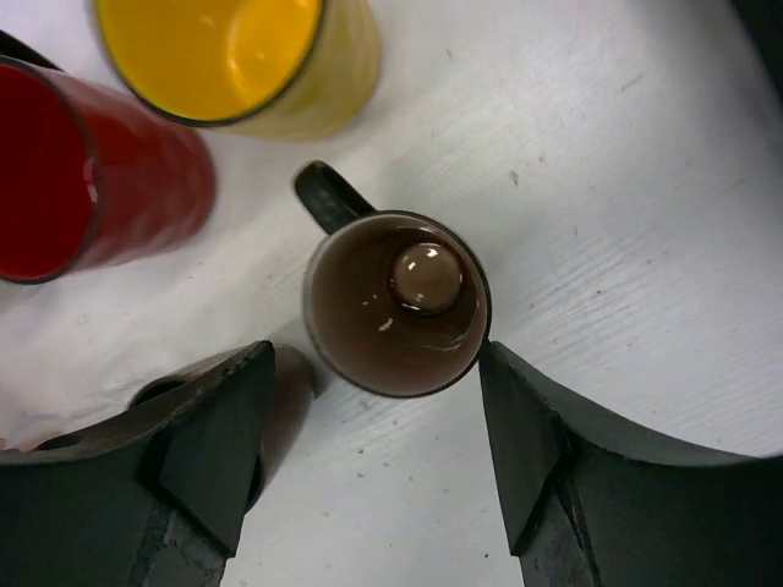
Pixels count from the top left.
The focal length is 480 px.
Prompt: If a cloth is pulled across the picture starting from the right edge, which gets covered first: the yellow cup at pixel (x=204, y=43) or the brown cup at pixel (x=398, y=308)?
Response: The brown cup

Prompt: Approaching the yellow cup at pixel (x=204, y=43) to sweep it apart from the brown cup at pixel (x=398, y=308): come at it from the left or right, in camera terms?
Response: Right

